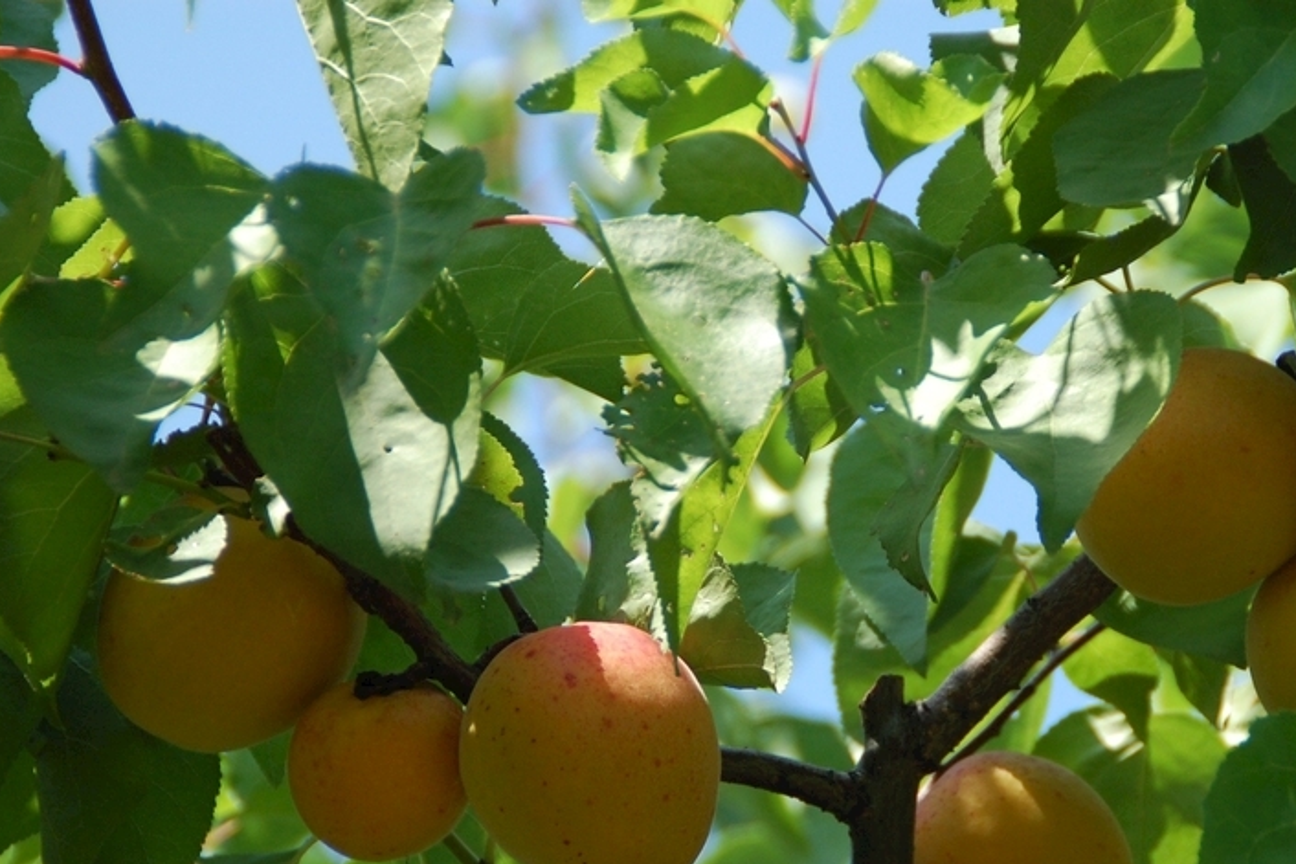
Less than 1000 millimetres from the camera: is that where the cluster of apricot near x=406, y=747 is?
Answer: Yes
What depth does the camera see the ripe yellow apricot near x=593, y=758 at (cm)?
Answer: 46.5 centimetres
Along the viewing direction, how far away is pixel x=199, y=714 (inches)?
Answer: 19.0 inches
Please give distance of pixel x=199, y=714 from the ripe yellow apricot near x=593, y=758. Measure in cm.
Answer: 7.3 centimetres
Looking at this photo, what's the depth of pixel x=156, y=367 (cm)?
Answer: 43.3 centimetres
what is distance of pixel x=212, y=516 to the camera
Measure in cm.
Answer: 47.6 centimetres
